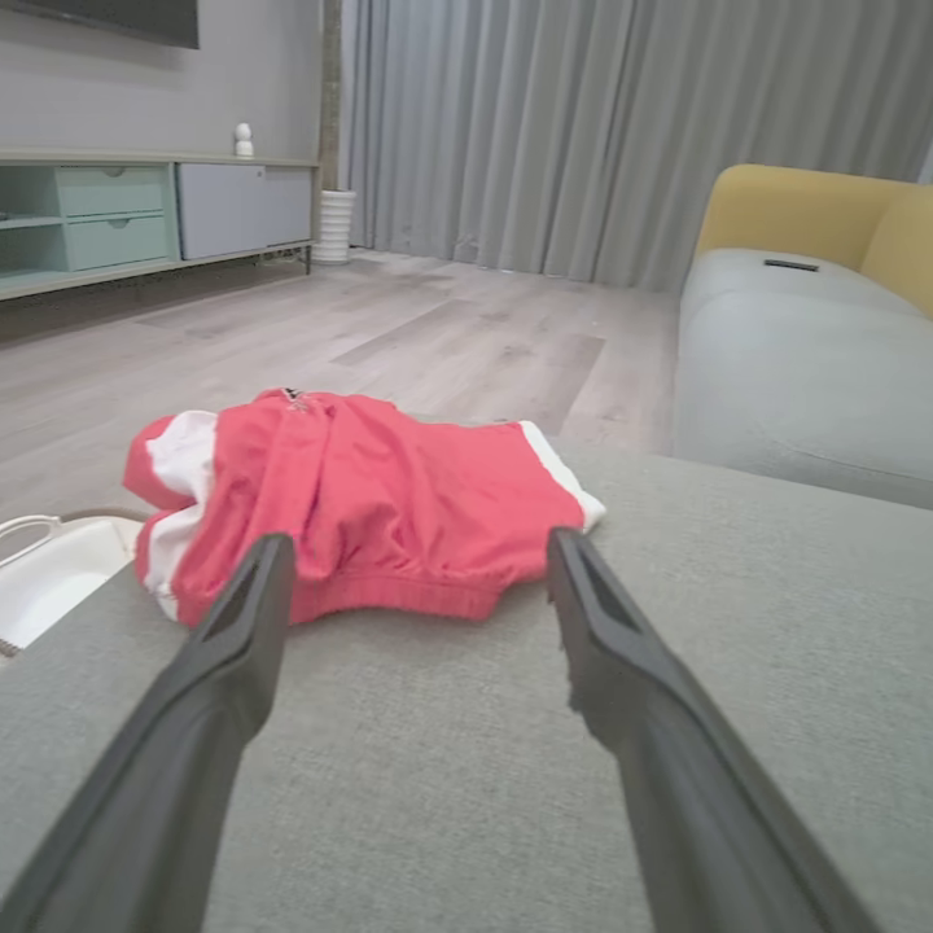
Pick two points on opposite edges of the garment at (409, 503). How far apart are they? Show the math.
Actual size ≈ 26.5 cm
Edges: (156, 509), (598, 499)
Apparent size = √((598 − 156)² + (509 − 499)²) = 442 px
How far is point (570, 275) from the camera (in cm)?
377.1
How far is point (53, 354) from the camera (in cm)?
176.9
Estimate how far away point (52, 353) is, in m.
1.788
